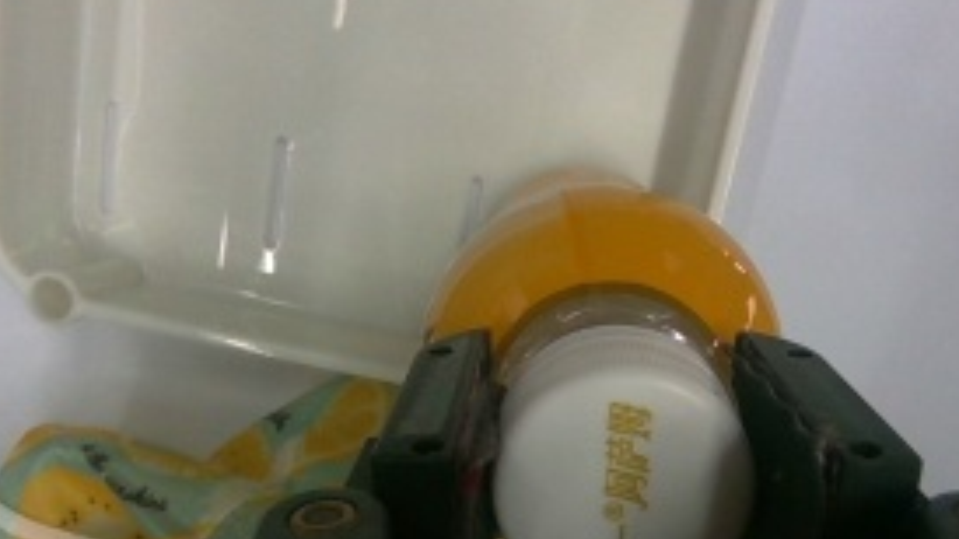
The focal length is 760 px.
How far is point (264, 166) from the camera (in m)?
0.242
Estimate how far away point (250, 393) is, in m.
0.264
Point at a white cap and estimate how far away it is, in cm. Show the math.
Pixel: (628, 463)
Edges: (498, 465), (750, 465)
Apparent span = 750 − 498 = 252 px
Real span ≈ 2.9 cm
Depth = focal length × real span / apparent span = 760 × 2.9 / 252 = 8.7 cm
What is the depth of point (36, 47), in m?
0.215
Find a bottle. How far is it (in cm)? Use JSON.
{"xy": [610, 292], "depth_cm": 11.6}
